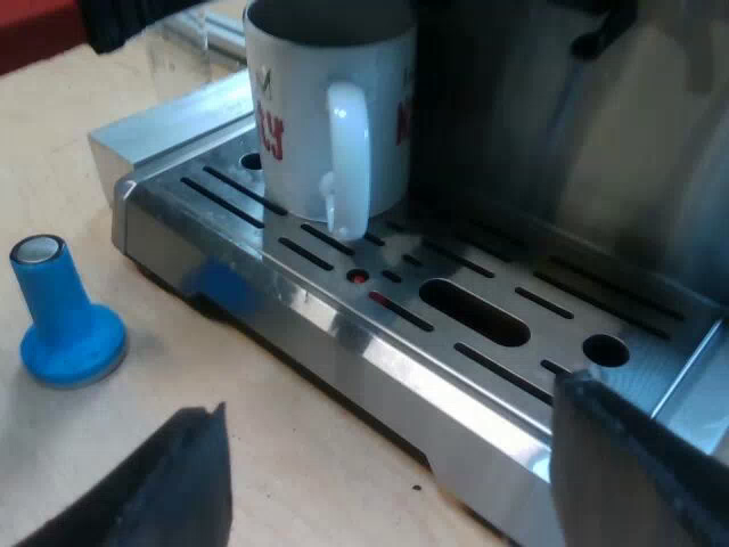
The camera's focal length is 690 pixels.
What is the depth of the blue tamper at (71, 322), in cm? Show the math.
Actual size ≈ 7.2 cm
Endpoints: (63, 239), (77, 384)
Apparent size = √((77 - 63)² + (384 - 239)²) = 146 px
Distance from the camera = focal length × actual size / apparent size = 690 × 7.2 / 146 = 34.0 cm
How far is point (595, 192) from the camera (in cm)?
32.8
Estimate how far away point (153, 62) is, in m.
0.507
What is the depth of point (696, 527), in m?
0.072
